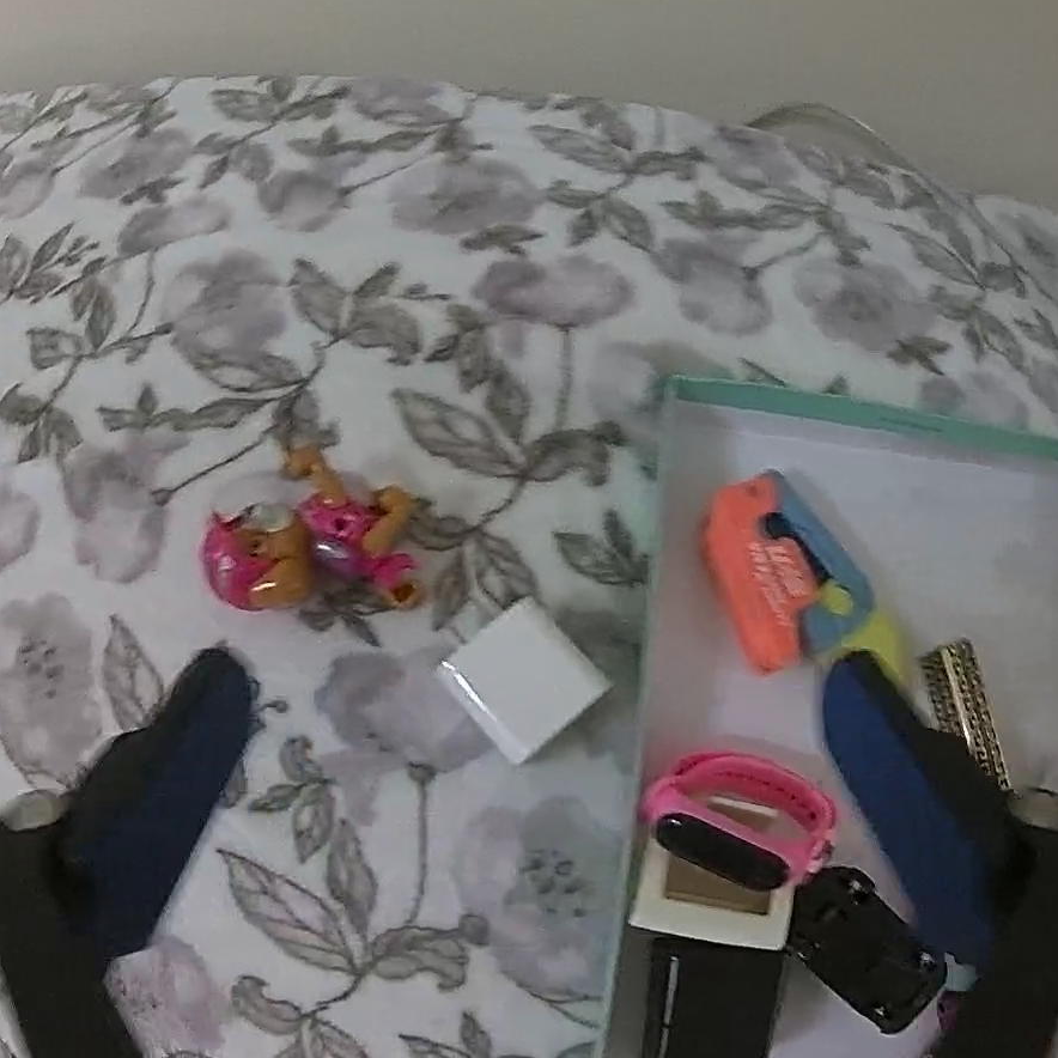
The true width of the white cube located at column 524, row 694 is 4.2 centimeters.
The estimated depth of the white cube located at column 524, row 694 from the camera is 23.1 centimeters.
